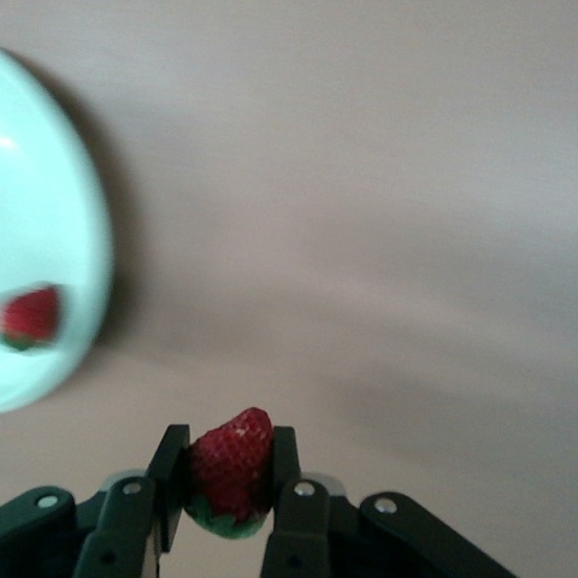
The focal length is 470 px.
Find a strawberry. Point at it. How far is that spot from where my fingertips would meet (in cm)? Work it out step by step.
Where the fingertips would meet: pixel (229, 470), depth ≈ 16.4 cm
Strawberry: pixel (229, 460), depth ≈ 13.6 cm
Ahead = object depth − fingertip depth = 13.6 − 16.4 = -2.8 cm
Right of the fingertips ≈ 0.2 cm
Down from the fingertips ≈ -1.4 cm
Total distance = √(ahead² + right² + down²) = √((-2.8)² + 0.2² + (-1.4)²) = 3.1 cm
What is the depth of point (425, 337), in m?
0.237
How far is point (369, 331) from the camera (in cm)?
24.0
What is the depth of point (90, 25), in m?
0.220
